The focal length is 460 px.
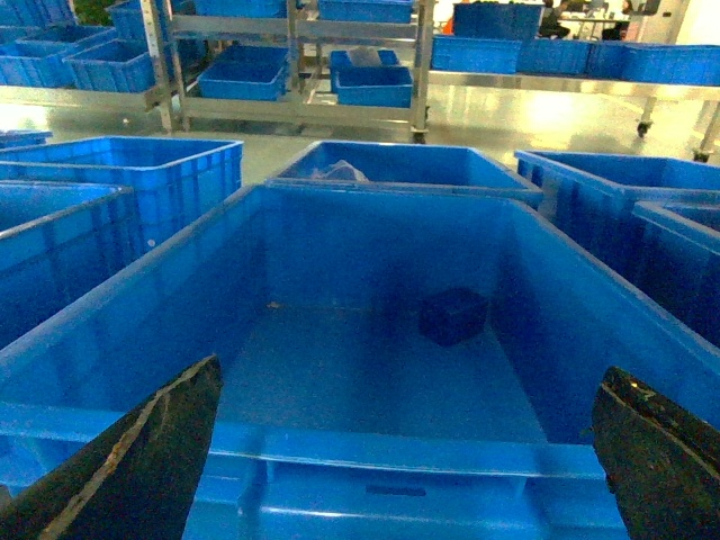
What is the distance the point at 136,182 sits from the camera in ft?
2.016

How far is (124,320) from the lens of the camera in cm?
26.0

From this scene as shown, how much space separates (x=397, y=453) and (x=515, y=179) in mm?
557

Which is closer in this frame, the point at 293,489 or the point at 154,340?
the point at 293,489

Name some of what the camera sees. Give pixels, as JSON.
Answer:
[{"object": "large blue bin", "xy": [371, 444]}]

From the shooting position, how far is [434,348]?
511mm

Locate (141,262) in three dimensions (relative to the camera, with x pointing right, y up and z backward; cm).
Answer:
(-15.0, 1.1, -29.4)

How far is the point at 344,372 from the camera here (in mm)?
469

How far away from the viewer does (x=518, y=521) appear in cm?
15.9

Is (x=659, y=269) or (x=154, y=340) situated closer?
(x=154, y=340)

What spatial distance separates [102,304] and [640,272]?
54.5cm

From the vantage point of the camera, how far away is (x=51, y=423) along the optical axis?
149mm

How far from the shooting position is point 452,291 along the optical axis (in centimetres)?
54.5

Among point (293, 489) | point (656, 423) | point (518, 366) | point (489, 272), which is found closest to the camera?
point (656, 423)

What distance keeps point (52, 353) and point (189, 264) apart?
0.153 m

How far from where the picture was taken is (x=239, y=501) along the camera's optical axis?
0.157 metres

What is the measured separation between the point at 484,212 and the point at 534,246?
0.371ft

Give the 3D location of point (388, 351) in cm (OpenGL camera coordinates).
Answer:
(2.0, -8.1, -50.3)
